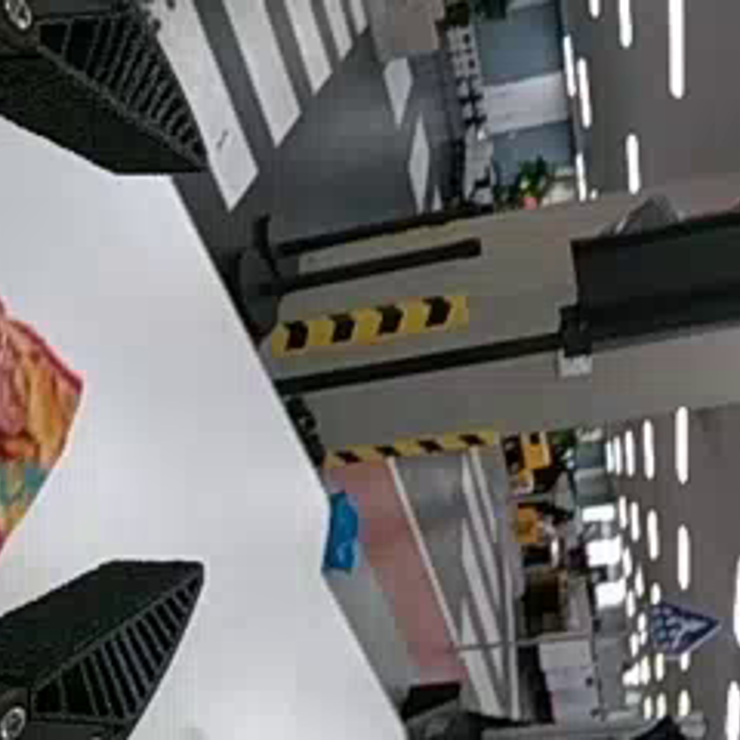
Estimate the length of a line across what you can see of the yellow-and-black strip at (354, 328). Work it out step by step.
Physical size ≈ 77.1 cm
Opposite edges: (274, 343), (468, 307)
Size in the image = sqrt((468 - 274)^2 + (343 - 307)^2) = 197 px
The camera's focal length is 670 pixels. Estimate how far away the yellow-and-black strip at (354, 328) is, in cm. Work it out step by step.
Depth = focal length * physical size / size in the image = 670 * 77.1 / 197 = 262.2 cm
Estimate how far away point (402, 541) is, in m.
4.203
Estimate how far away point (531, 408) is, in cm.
278.5
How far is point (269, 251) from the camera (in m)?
2.743
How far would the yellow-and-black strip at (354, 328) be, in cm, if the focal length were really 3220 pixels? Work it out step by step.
Depth = focal length * physical size / size in the image = 3220 * 77.1 / 197 = 1260.2 cm
